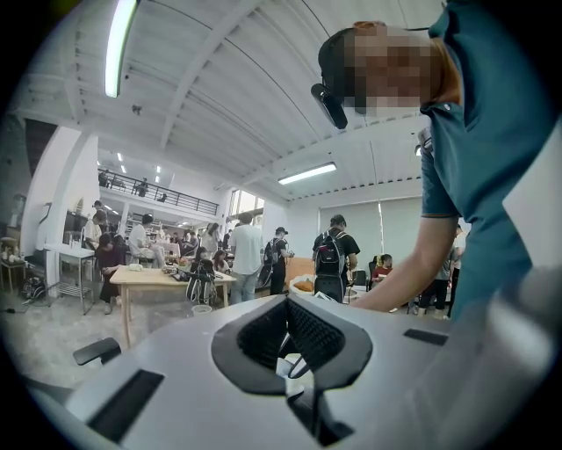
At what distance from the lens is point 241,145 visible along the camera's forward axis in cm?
201.6

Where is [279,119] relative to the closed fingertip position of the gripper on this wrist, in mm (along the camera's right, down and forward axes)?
(-28, -1500, 1382)

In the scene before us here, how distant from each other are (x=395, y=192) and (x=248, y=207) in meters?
5.05

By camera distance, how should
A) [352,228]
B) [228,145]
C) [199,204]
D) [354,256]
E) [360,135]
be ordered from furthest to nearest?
1. [199,204]
2. [352,228]
3. [228,145]
4. [360,135]
5. [354,256]

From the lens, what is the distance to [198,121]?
4.728 feet

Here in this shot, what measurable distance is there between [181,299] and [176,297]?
0.12 meters

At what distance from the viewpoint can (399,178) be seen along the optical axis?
7.846ft

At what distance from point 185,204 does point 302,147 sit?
519.8 centimetres

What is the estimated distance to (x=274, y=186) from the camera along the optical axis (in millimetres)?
3566

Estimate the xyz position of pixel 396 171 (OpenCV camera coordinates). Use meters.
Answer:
(2.456, -1.170, 2.173)

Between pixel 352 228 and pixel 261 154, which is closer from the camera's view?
pixel 261 154

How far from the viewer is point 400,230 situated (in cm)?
253.7

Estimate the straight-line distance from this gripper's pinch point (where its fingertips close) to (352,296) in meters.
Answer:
2.64

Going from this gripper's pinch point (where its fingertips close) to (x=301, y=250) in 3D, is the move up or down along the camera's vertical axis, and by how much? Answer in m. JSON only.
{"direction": "down", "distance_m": 0.704}

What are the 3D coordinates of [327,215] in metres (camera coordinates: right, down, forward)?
(1.350, -0.319, 3.765)

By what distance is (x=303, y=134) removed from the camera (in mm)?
1720

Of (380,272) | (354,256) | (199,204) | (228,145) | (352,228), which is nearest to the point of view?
(354,256)

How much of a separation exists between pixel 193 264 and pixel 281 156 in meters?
2.24

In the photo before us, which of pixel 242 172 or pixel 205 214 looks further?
pixel 205 214

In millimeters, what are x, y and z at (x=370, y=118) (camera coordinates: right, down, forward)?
(1157, -1413, 1238)

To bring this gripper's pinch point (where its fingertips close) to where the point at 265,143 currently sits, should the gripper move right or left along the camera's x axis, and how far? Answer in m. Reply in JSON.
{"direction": "left", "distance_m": 0.265}

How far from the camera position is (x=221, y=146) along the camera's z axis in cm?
201.5

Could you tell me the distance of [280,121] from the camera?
60.27 inches

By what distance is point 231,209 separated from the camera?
5723 mm

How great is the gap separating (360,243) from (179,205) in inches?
259.00

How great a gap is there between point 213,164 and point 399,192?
4.31 m
